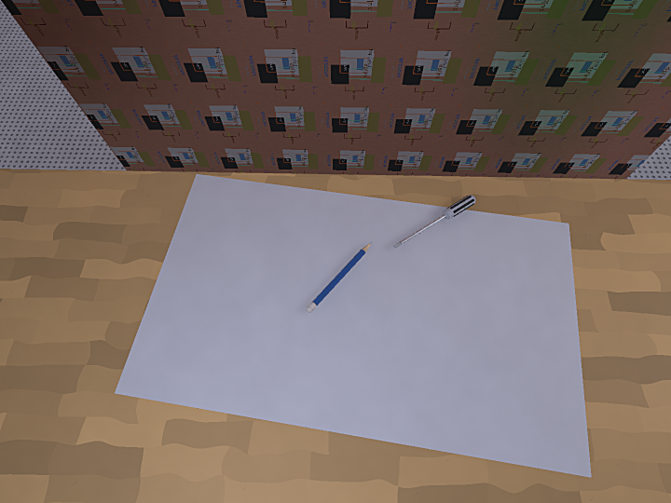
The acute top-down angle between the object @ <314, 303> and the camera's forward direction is 42 degrees.
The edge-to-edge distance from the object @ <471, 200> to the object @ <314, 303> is 1.1 in.
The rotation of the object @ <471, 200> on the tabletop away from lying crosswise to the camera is 33 degrees.
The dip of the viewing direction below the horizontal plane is 64 degrees.
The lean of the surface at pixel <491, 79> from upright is 0 degrees.
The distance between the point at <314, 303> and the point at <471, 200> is 9.9 in.
